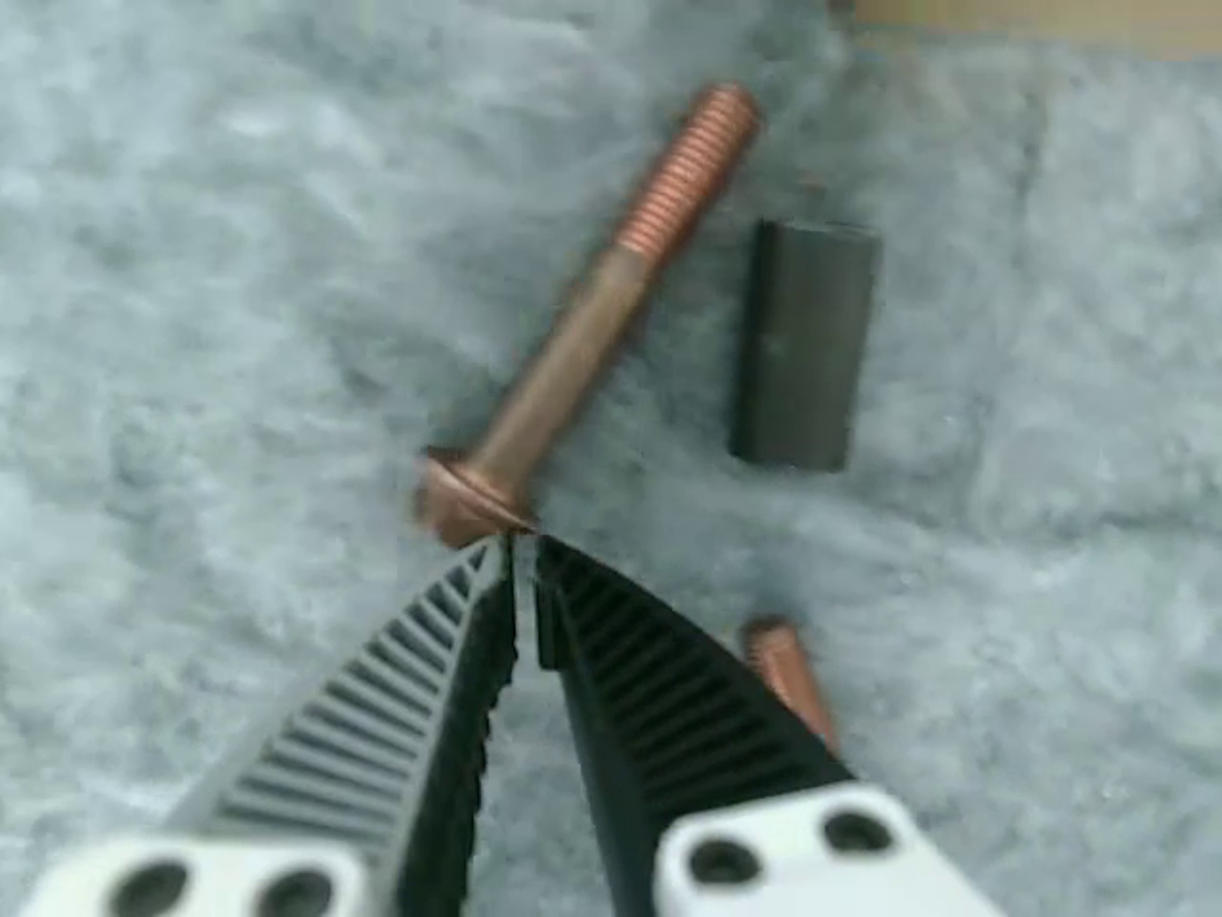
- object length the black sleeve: 37 mm
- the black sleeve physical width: 19 mm
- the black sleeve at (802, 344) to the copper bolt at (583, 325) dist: 33 mm
